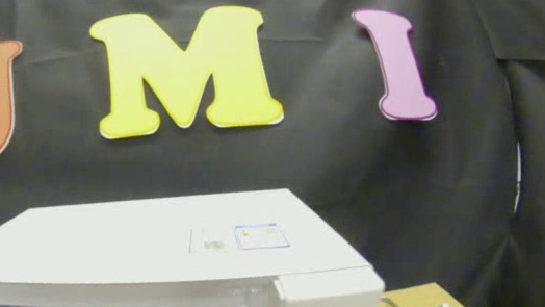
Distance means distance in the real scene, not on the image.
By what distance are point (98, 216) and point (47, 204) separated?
10.96 inches

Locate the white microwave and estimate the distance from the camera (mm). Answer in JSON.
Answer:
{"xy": [145, 253], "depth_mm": 249}

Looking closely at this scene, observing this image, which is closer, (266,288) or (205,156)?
(266,288)

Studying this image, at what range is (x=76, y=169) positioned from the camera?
0.55m

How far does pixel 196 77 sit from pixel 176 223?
1.309 ft

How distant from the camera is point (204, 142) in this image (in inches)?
24.94

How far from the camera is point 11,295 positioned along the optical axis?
0.17 meters

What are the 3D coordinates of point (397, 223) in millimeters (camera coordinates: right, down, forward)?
(300, 154, 717)

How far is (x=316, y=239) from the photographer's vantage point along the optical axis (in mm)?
297

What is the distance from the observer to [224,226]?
329 mm

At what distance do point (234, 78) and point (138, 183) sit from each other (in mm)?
307

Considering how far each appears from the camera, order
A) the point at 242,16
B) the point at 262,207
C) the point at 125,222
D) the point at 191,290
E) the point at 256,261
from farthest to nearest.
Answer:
the point at 242,16
the point at 262,207
the point at 125,222
the point at 256,261
the point at 191,290

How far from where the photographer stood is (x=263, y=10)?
675 mm

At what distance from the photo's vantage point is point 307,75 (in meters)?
0.68

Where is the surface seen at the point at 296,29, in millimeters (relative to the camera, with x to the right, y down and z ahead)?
(78, -305, 687)

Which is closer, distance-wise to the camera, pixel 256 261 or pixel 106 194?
pixel 256 261

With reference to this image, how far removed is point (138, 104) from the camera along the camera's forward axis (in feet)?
1.99

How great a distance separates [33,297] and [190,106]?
0.51m
